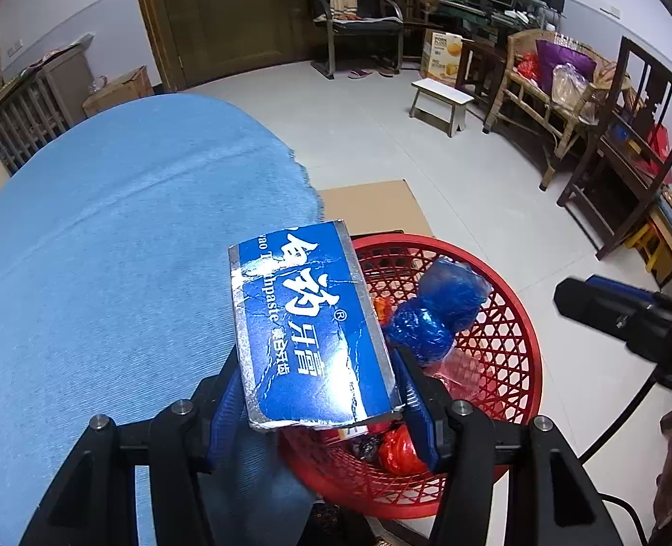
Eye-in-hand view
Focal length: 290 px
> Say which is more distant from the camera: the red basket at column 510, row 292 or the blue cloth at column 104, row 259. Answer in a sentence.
Of the red basket at column 510, row 292 and the blue cloth at column 104, row 259, the one sitting further away is the red basket.
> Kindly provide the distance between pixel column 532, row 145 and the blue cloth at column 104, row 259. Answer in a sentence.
The segment joining pixel column 532, row 145 and the blue cloth at column 104, row 259 has a length of 200.4 centimetres.
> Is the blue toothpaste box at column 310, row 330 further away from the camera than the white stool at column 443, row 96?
no
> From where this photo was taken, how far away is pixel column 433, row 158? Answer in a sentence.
The estimated depth of pixel column 433, row 158 from the camera is 124.3 centimetres.
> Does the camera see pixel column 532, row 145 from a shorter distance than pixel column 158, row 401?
no
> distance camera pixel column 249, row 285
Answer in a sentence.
Pixel column 249, row 285 is at a depth of 11.3 centimetres.
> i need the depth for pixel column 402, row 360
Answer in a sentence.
The distance between the lens and pixel column 402, row 360 is 10.3 centimetres.
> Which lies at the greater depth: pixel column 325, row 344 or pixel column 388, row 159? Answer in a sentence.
Between pixel column 325, row 344 and pixel column 388, row 159, the object deeper in the scene is pixel column 388, row 159.
